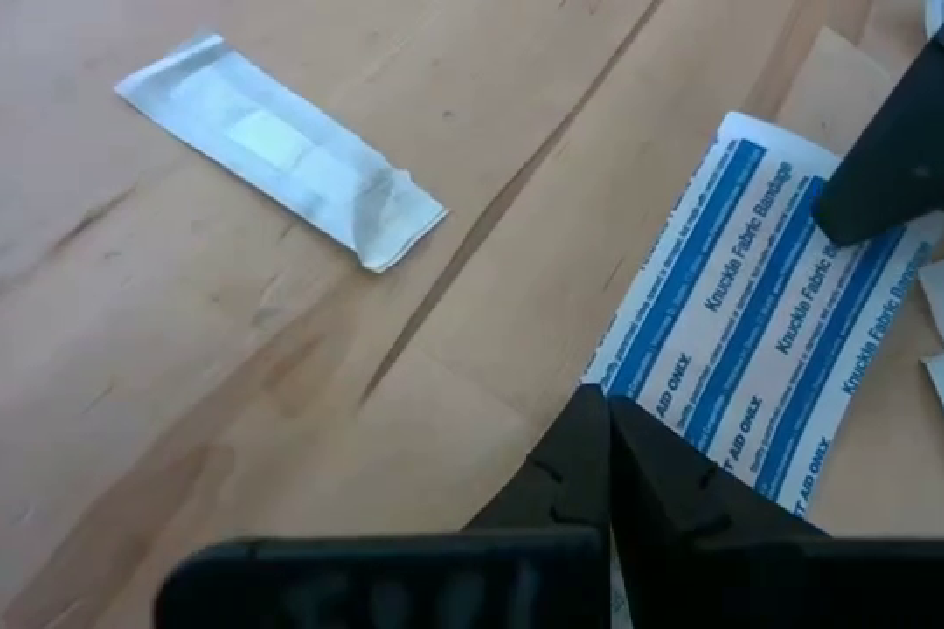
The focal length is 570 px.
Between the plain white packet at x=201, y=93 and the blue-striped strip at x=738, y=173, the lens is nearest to the plain white packet.
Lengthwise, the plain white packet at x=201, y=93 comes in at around 2 inches.
